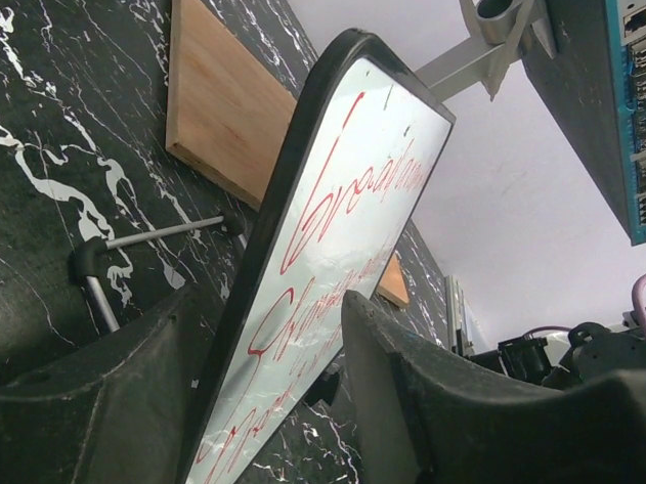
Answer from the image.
**What's the distance from my viewpoint to pixel 372,343 in inches?**
Around 4 in.

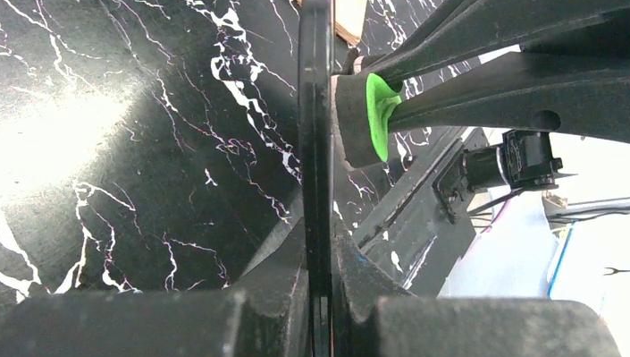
**What's the distance from my viewpoint to pixel 423,45 in inches?**
Around 5 in.

